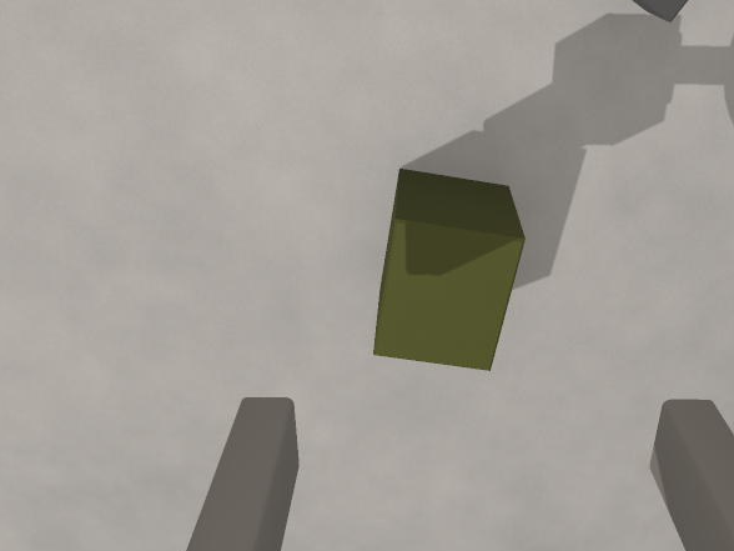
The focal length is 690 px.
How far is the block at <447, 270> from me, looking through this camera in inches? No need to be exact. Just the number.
9

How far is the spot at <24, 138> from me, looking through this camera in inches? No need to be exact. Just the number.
11

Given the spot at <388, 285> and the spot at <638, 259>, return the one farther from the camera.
spot at <638, 259>

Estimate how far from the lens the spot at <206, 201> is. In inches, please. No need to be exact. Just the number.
11

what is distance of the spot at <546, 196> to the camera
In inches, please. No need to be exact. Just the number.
10

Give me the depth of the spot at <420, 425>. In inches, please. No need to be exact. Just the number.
13

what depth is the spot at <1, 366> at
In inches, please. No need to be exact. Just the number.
13

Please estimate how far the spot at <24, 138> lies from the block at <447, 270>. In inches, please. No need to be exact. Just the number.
7

